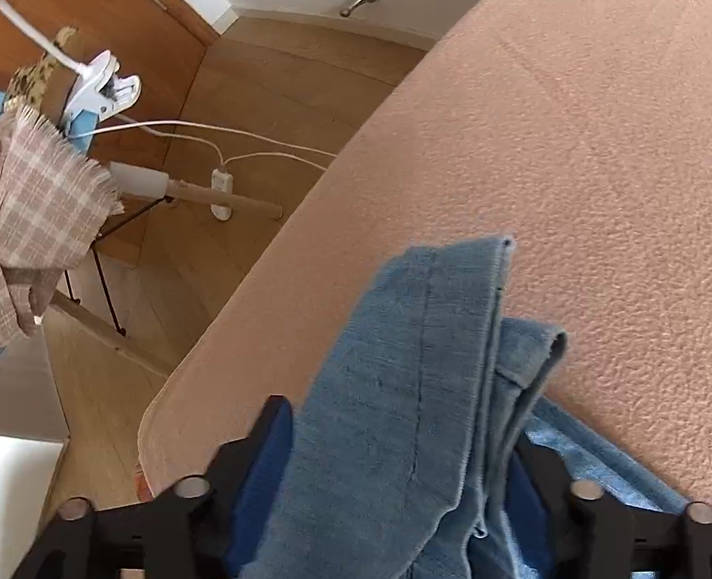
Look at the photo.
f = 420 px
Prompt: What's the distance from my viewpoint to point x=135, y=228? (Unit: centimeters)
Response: 96.9

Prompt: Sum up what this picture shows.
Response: Folded blue denim lies between the blue-padded jaws of a gripper on a pinkish-tan surface, with a wooden floor and some household items to the left.

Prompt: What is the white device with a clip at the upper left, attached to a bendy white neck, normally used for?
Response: Probably lighting, as a clip-on lamp

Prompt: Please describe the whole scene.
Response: A gripper with dark, jointed parts and blue pads is at the bottom of the view, around a piece of folded blue denim resting on a large pinkish-tan textured surface. To the left, a checked cloth with a frayed edge hangs near some wooden legs, with a white clip and white cables close by. The floor behind is light brown wood.

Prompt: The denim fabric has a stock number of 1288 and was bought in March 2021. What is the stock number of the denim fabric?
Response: The denim fabric's stock number is 1288.

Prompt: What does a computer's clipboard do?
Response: It temporarily holds copied or cut data so that it can be pasted somewhere else.

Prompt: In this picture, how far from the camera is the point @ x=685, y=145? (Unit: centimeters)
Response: 13.7

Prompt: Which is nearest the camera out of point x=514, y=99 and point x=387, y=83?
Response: point x=514, y=99

